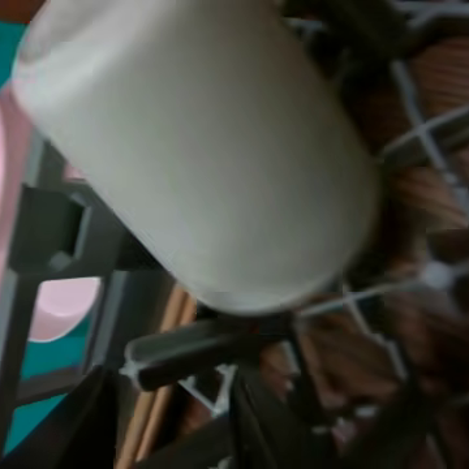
Depth-wise, along the approach, the round pink plate at (67, 297) lies in front of the fingers by 0.17 meters.
The lateral shift required before the jaws line up with the round pink plate at (67, 297) is 0.07 meters left.
